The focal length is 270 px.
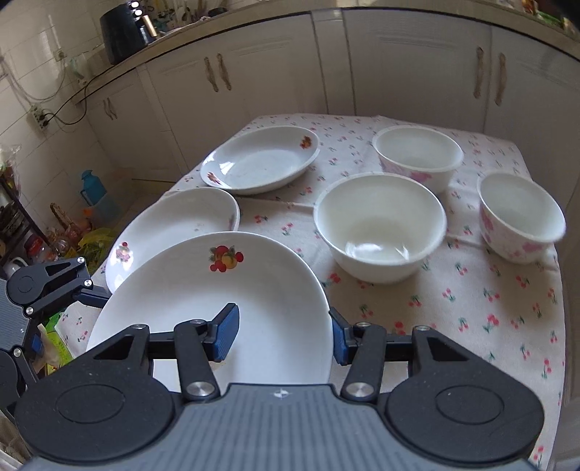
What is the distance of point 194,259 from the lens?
18.9 cm

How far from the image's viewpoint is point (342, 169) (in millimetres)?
359

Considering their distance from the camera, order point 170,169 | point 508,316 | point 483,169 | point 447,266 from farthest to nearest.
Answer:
1. point 170,169
2. point 483,169
3. point 447,266
4. point 508,316

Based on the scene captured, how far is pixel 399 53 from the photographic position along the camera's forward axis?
1.651ft

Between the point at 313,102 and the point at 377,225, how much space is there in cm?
63.5

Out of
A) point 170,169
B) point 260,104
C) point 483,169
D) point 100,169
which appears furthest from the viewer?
point 100,169

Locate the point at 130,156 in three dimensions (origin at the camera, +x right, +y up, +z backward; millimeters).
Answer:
(-930, 570, -1411)

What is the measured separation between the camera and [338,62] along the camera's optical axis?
1.966ft

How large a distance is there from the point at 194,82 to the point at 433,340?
3.538 ft

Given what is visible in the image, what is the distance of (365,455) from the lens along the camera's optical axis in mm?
37

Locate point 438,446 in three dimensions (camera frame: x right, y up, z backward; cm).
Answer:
(3.0, -3.8, -3.5)

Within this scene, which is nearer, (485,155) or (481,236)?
(481,236)

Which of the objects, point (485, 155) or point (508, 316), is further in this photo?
point (485, 155)

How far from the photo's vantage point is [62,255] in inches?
41.01

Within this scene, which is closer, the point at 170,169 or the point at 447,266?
the point at 447,266

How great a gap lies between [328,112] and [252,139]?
0.423 metres

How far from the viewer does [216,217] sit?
1.076 ft

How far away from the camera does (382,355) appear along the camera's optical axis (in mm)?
73

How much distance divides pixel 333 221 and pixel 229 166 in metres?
0.244

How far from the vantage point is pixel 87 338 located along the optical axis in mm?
252

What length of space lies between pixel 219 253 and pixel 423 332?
0.461 feet

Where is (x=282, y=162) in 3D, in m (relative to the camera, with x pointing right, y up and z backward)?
(0.002, 0.133, -0.402)

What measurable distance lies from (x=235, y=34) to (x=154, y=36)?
0.537 meters
